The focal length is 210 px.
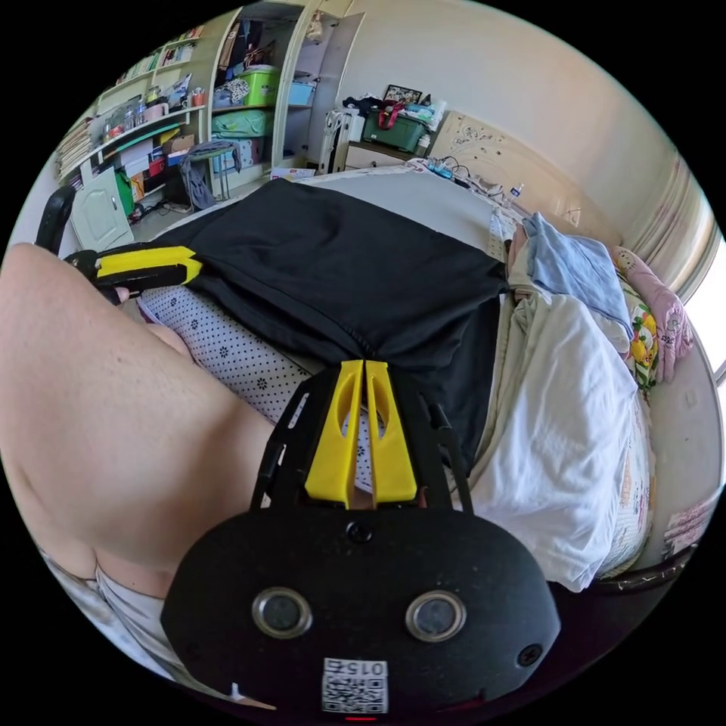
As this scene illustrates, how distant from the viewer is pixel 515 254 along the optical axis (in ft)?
2.285

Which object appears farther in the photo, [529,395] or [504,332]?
[504,332]

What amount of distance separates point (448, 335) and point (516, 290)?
0.474 m

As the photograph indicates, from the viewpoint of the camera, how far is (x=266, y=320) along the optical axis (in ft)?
0.995

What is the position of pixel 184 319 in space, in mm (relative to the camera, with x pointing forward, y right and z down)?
(310, -340, -93)

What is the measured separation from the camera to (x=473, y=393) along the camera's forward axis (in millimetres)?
352

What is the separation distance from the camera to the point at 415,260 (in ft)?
1.527

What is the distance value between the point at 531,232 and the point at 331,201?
933mm

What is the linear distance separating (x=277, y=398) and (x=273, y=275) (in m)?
0.218

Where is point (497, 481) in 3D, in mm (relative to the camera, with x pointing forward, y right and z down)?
(253, 195, 165)

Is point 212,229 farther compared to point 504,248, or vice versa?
point 504,248

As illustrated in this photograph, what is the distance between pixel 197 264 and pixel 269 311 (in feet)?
0.700

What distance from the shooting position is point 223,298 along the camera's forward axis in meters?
0.302

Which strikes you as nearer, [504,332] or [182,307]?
[182,307]

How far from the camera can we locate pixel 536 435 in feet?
0.967

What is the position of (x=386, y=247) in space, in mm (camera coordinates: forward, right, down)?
(466, 52, -293)

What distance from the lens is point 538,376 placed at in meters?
0.353

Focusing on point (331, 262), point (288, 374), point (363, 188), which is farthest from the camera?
point (363, 188)

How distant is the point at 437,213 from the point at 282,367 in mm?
1019

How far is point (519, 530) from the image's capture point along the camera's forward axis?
0.231 metres

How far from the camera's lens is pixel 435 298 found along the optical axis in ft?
1.326

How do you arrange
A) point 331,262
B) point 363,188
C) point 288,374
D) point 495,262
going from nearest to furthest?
point 288,374 < point 331,262 < point 495,262 < point 363,188

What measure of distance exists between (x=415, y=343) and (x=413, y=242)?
354 mm
